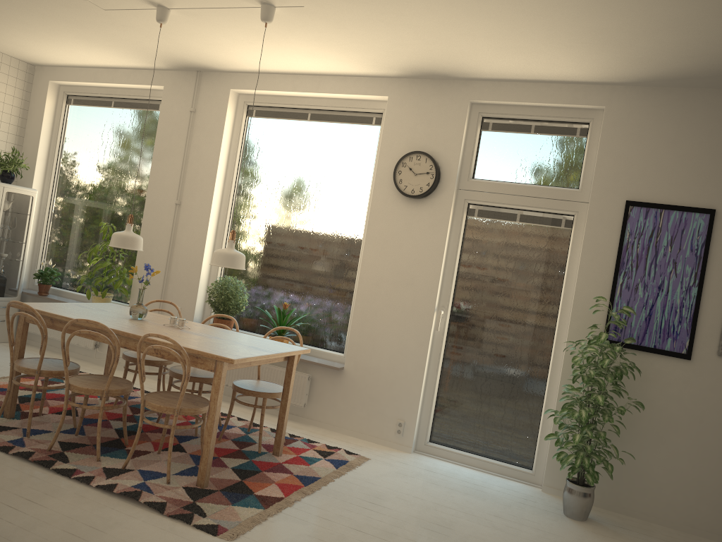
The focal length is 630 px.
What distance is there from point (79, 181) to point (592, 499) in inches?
223

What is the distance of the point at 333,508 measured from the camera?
352 centimetres

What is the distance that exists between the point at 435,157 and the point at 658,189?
5.27ft

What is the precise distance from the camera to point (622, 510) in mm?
4204

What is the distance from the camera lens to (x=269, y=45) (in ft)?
15.6

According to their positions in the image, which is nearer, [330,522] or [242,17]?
[330,522]

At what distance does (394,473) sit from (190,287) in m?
2.60

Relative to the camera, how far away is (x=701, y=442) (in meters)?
4.05

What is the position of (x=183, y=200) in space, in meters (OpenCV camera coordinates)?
(-1.65, -0.61, 5.81)

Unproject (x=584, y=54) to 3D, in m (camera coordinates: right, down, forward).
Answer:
(1.40, -1.33, 3.92)

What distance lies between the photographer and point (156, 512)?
10.2 ft

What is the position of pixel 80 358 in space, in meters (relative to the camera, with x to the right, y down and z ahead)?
(-2.78, 0.91, 6.19)

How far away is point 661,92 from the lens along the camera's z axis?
4261 mm

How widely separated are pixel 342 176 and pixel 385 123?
0.61 m

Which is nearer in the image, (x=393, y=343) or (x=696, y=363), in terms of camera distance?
(x=696, y=363)

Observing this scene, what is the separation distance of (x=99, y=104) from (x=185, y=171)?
1.54 metres

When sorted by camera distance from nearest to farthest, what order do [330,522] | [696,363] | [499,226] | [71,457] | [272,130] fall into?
1. [330,522]
2. [71,457]
3. [696,363]
4. [499,226]
5. [272,130]

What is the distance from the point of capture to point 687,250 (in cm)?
413

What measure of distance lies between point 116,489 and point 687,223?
3.83 metres

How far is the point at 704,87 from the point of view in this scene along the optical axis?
13.6ft

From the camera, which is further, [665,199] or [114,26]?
[114,26]

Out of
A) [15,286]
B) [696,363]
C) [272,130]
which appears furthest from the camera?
[15,286]

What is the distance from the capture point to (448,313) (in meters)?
4.85
